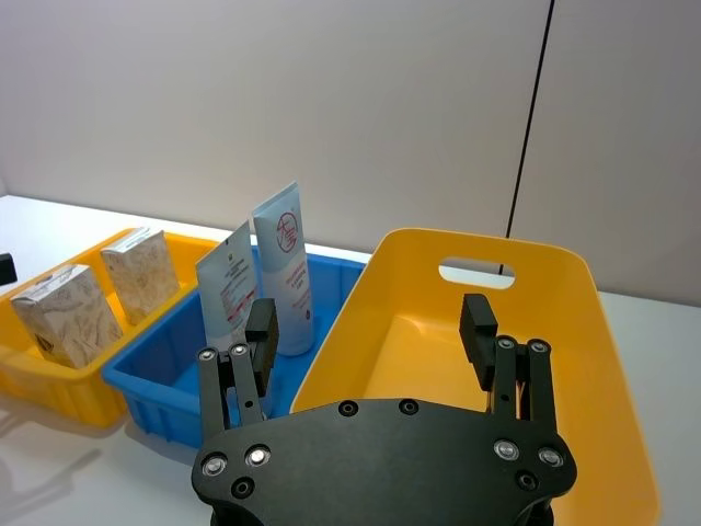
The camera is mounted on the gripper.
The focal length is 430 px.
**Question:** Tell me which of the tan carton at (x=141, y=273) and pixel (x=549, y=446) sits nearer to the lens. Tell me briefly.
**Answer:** That's pixel (x=549, y=446).

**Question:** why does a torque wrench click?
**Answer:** It clicks to signal that the set torque has been reached.

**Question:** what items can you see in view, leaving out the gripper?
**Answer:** yellow bins, blue bin, two tubes, two boxes

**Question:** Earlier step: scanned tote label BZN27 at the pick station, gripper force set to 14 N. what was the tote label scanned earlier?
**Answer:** The tote label scanned was BZN27.

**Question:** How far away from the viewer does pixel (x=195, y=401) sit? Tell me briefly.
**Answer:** The depth is 32.1 cm.

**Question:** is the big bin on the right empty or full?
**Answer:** empty

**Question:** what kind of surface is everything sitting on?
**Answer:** a plain white tabletop

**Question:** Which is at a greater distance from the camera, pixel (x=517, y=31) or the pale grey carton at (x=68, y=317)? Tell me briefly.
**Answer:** Pixel (x=517, y=31) is more distant.

